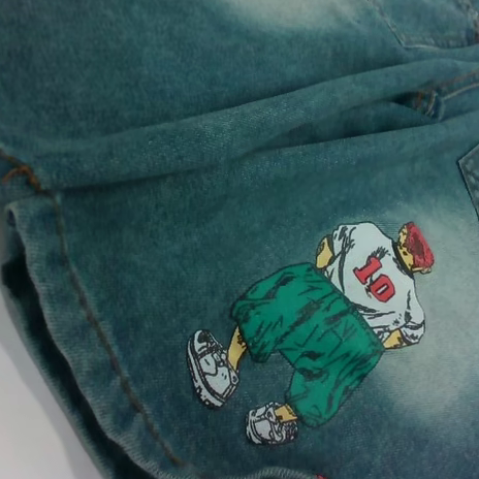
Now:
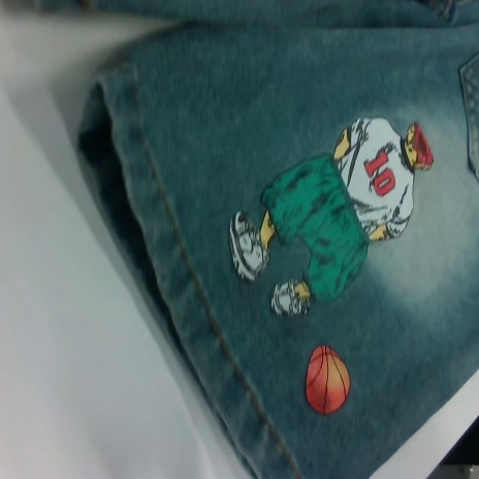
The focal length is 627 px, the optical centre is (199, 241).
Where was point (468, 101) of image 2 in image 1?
[473, 192]
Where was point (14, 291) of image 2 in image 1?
out of view
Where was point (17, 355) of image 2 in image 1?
out of view
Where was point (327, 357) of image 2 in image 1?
out of view
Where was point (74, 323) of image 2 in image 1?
out of view
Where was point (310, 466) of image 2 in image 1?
out of view
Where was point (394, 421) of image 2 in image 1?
out of view
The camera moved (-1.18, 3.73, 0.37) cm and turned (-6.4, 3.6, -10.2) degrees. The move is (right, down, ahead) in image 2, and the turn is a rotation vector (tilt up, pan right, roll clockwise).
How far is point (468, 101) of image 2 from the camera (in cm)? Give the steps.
In image 1: (473, 192)
Lens distortion: small
Without the rotation = (473, 192) rotated by (6.4, -3.6, 10.2) degrees = (440, 169)
Disparity in y = 169 − 101 = 68 px
Pixels from centre = 169 − 241 = -72 px
Depth = (focal length × move down − pixels from centre × move ahead) ÷ disparity = (627 × 3.73 − (-72) × 0.37) ÷ 68 = (2338.71 − (-26.64)) ÷ 68 = 2365.35 ÷ 68 = 34.8 cm
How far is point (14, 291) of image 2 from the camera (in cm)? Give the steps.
In image 1: out of view, so can't triangulate
Estimated depth ≈ 16.5 cm
